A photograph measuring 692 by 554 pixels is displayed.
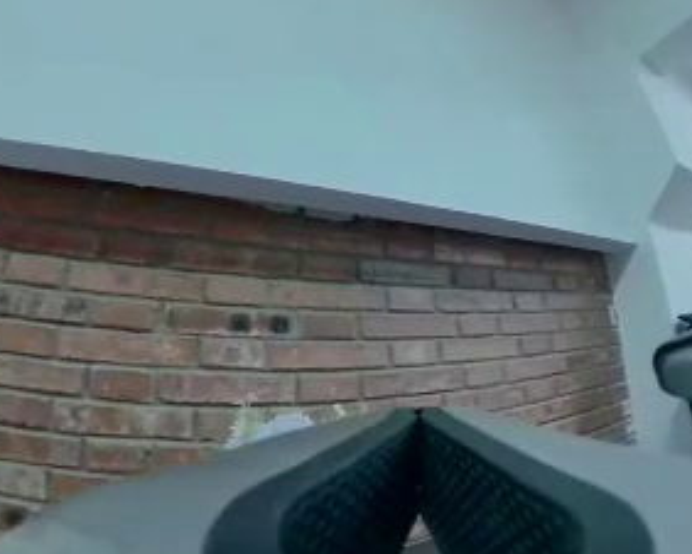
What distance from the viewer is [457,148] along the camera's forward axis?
2.563 feet

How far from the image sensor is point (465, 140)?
796 millimetres

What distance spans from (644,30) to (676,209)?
0.71 meters

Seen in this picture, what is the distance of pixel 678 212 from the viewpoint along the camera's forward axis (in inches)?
37.28

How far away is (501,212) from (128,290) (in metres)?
0.78

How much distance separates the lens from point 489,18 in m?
0.98

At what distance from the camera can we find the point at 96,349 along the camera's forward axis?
58.9cm

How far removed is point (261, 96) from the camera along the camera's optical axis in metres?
0.64

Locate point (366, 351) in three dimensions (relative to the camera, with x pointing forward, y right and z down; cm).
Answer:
(74.4, 4.0, 15.1)

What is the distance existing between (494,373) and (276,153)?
684 millimetres

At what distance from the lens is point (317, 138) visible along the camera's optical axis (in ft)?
2.18

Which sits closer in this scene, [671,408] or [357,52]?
[357,52]

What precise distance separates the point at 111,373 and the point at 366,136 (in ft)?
2.08

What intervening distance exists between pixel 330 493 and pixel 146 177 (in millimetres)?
664

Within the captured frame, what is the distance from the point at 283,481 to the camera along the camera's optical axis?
75 millimetres

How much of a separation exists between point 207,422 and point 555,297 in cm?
91.4

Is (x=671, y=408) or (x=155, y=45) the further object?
(x=671, y=408)

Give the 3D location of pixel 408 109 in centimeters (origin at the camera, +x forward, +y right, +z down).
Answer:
(75.7, 13.4, -37.4)

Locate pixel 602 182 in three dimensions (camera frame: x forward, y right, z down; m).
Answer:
(0.978, 0.814, -0.285)

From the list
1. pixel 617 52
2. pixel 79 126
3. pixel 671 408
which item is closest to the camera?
pixel 79 126

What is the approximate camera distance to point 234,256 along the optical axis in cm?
70.1

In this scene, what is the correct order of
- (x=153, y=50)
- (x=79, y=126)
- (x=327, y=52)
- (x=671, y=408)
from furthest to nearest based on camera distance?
(x=671, y=408), (x=327, y=52), (x=153, y=50), (x=79, y=126)

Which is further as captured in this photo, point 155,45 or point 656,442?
point 656,442
